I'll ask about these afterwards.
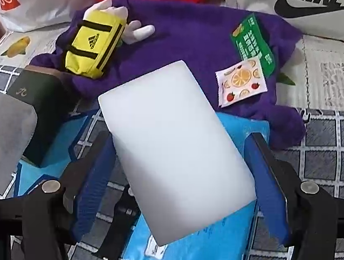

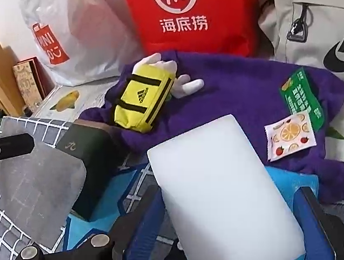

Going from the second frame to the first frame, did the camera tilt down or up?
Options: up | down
down
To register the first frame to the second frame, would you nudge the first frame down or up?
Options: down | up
down
